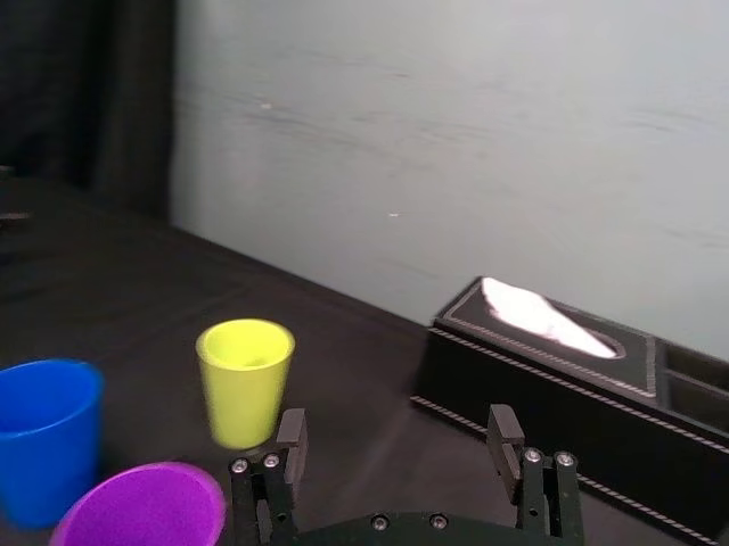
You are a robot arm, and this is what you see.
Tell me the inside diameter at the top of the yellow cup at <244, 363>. ~57 mm.
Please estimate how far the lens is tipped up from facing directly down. ~66°.
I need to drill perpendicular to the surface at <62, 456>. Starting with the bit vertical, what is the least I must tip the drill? ~82°.
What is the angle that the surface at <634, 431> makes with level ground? ~89°.
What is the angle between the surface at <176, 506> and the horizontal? ~80°.
